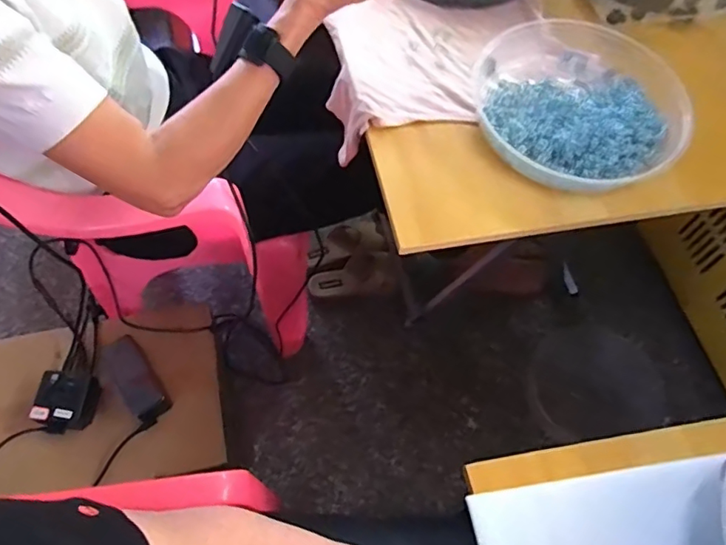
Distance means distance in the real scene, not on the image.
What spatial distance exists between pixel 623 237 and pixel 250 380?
0.834 metres

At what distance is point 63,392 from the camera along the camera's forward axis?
79.1cm

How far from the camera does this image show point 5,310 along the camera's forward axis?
1183 millimetres

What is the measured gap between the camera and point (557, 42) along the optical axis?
0.724 metres

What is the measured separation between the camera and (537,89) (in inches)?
26.60

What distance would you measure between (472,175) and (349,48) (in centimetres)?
26.3

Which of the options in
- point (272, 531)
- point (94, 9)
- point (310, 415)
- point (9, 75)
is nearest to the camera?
point (272, 531)

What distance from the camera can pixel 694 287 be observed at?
1082 mm

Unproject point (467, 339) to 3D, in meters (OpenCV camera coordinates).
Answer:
(0.216, 0.146, 1.118)

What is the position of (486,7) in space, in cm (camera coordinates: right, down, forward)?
(16.2, -35.4, 76.3)

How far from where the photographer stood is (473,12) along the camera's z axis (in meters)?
0.758

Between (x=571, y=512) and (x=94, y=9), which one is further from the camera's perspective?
(x=94, y=9)

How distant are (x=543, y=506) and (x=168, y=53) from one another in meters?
0.895

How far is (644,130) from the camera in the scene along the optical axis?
0.646 metres

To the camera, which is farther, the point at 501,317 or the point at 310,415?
the point at 501,317

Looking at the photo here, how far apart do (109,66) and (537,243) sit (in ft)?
2.873

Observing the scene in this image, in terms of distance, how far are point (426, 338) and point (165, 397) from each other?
1.797ft

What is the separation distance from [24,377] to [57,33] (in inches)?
22.84

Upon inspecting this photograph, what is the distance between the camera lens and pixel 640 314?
1132 mm

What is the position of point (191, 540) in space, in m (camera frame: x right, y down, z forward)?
(-0.098, 0.153, 0.281)

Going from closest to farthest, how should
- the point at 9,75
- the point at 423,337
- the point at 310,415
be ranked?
the point at 9,75
the point at 310,415
the point at 423,337

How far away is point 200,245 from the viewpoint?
788mm
